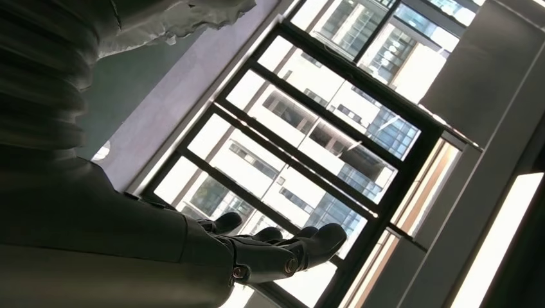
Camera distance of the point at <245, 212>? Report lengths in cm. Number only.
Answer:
235.0
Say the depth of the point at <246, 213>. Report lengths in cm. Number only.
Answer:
234.8
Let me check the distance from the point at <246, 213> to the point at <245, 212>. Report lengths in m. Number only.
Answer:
0.015
